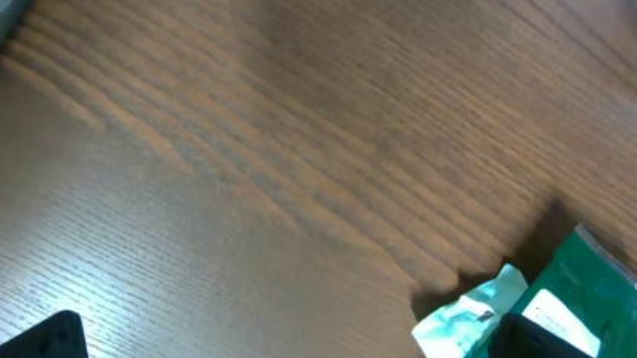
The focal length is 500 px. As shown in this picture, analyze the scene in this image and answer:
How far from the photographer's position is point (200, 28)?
0.289 meters

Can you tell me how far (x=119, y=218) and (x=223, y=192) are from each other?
0.063 meters

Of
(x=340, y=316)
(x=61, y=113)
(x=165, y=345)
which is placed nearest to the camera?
(x=61, y=113)

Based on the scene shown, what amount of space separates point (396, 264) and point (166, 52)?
19.5cm

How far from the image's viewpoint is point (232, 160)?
298mm

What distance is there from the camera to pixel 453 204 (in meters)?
0.332

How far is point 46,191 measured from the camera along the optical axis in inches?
10.80

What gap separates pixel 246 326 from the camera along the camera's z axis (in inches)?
12.00

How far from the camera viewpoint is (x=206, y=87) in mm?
292

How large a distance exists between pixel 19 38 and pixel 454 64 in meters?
0.266

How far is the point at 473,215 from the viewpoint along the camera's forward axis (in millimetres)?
336

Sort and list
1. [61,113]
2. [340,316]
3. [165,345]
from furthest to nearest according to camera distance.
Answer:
[340,316] → [165,345] → [61,113]

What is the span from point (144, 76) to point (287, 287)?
0.154 metres

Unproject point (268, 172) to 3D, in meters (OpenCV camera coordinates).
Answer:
(-0.031, -0.004, 0.303)

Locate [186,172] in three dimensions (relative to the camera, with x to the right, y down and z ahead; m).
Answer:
(-0.079, -0.004, 0.292)

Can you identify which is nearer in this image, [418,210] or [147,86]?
[147,86]

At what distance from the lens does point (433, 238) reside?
0.330 m

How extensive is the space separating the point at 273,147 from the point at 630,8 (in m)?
0.270

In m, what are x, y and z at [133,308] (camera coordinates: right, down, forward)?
(-0.111, 0.077, 0.289)

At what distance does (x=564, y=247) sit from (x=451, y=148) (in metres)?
0.089

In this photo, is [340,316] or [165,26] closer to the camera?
[165,26]

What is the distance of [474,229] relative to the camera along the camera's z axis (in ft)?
1.103
